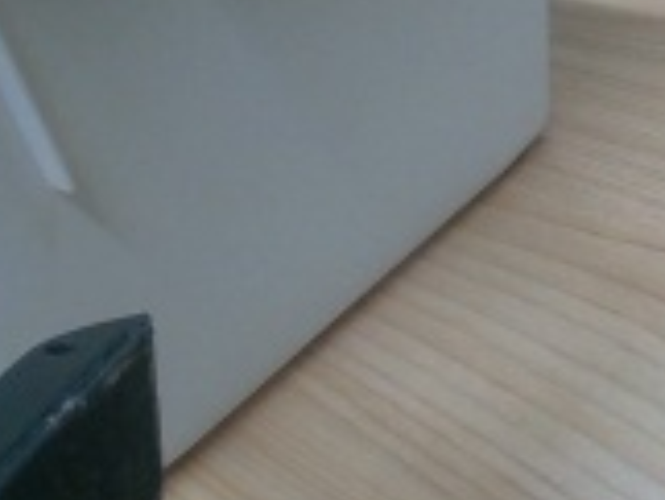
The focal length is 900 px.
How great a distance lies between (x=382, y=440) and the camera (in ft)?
0.554

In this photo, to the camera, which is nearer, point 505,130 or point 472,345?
point 472,345

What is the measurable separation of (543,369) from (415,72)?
6.4cm

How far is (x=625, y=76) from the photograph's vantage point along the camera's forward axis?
0.250m

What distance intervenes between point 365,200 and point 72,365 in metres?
0.105

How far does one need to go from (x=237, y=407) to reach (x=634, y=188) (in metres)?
0.107

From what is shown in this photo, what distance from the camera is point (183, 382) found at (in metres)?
0.163

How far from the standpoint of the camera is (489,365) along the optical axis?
0.583ft

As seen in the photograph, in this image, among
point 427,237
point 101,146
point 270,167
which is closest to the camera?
point 101,146

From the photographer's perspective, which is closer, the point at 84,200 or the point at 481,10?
the point at 84,200

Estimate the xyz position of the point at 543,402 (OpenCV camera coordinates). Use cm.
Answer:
(4.0, 2.9, 16.7)

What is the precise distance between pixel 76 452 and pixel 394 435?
0.100m

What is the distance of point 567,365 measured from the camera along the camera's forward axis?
173mm

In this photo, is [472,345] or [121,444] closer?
[121,444]

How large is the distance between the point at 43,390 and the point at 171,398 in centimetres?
8.5

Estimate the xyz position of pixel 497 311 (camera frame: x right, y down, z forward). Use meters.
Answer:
(0.035, 0.013, 0.189)

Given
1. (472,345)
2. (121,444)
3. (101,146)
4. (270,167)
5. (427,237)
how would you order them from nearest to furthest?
1. (121,444)
2. (101,146)
3. (270,167)
4. (472,345)
5. (427,237)

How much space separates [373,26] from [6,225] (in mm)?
75

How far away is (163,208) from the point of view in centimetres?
14.6

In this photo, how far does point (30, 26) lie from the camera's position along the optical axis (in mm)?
121

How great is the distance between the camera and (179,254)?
0.152 meters

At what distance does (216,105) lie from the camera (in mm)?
147

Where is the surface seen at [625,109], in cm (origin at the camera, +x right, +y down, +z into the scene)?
(7.9, -3.7, 23.8)
